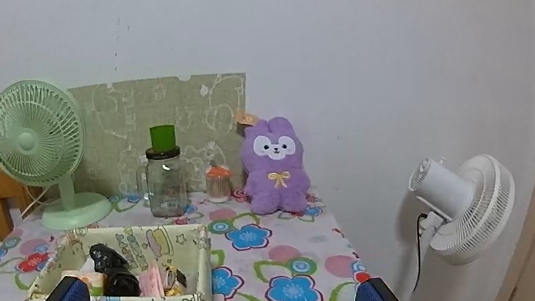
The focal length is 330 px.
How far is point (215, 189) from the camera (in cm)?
74.3
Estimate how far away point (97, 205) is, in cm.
72.0
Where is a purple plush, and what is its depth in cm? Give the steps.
Position in the image: (273, 152)
Opposite edges: (246, 170), (302, 162)
Size in pixels = √((302 - 246)² + (170 - 162)²) = 57 px
Physical size ≈ 12.1 cm
Distance from the camera = focal length × physical size / size in pixels = 330 × 12.1 / 57 = 70.1 cm
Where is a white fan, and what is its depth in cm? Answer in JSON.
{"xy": [471, 203], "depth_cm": 61.0}
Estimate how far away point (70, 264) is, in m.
0.407
